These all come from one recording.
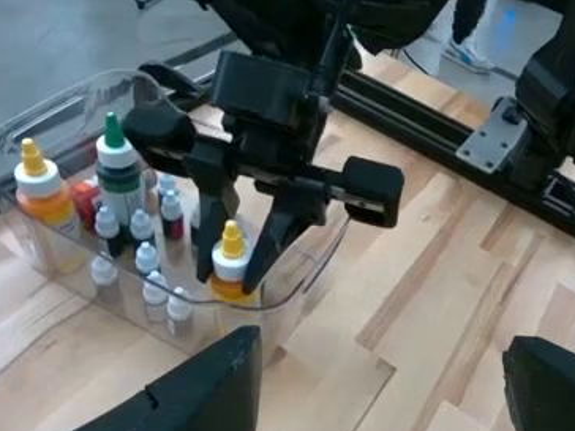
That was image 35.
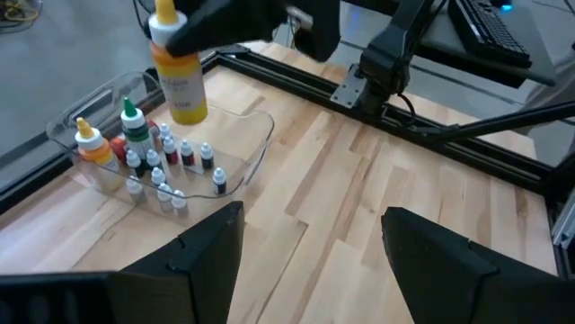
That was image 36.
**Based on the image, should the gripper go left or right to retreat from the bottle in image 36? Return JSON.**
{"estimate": "right"}

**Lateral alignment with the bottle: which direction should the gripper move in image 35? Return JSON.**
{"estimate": "left"}

